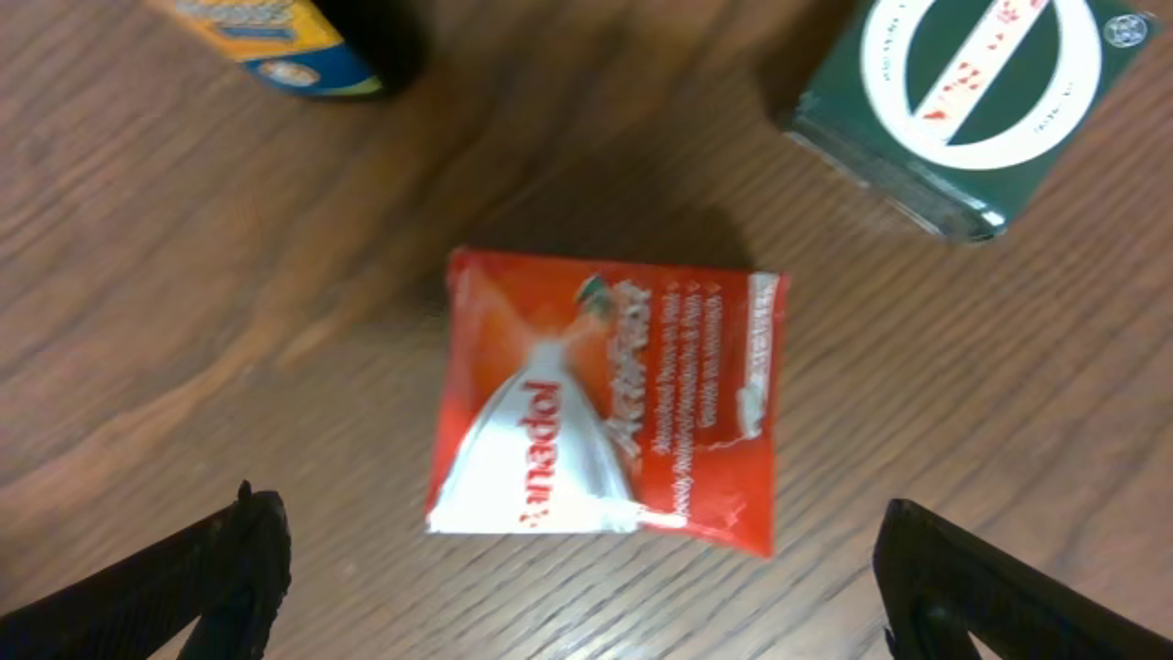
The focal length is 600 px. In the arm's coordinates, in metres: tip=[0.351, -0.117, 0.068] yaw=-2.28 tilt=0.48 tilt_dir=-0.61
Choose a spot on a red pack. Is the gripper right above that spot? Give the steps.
Red pack: pixel (609, 404)
Where the gripper would land: (591, 486)
Error right in the picture ~ 0.004 m
Error up in the picture ~ 0.020 m
Picture right, in the arm's axes = (cos(yaw), sin(yaw)) = (cos(-2.28), sin(-2.28)) = (-0.651, -0.759)
Picture up, in the arm's axes = (-sin(yaw), cos(yaw)) = (0.759, -0.651)
Move = error right * picture right + error up * picture up = 0.004 * (-0.651, -0.759) + 0.020 * (0.759, -0.651) = (0.013, -0.016) m
New position = tip + move = (0.351, -0.117) + (0.013, -0.016) = (0.364, -0.133) m
Length of the move = sqrt(0.013**2 + (-0.016)**2) = 0.021 m
Lined up (within 0.02 m)? 0.021 >= 0.02, so no
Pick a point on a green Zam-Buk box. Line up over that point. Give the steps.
Green Zam-Buk box: pixel (959, 85)
Where the gripper would land: (591, 486)
Error right in the picture ~ 0.088 m
Error up in the picture ~ 0.097 m
Picture right, in the arm's axes = (cos(yaw), sin(yaw)) = (cos(-2.28), sin(-2.28)) = (-0.651, -0.759)
Picture up, in the arm's axes = (-sin(yaw), cos(yaw)) = (0.759, -0.651)
Move = error right * picture right + error up * picture up = 0.088 * (-0.651, -0.759) + 0.097 * (0.759, -0.651) = (0.016, -0.130) m
New position = tip + move = (0.351, -0.117) + (0.016, -0.130) = (0.367, -0.247) m
Length of the move = sqrt(0.016**2 + (-0.130)**2) = 0.131 m
Already lined up (within 0.02 m)? 0.131 >= 0.02, so no
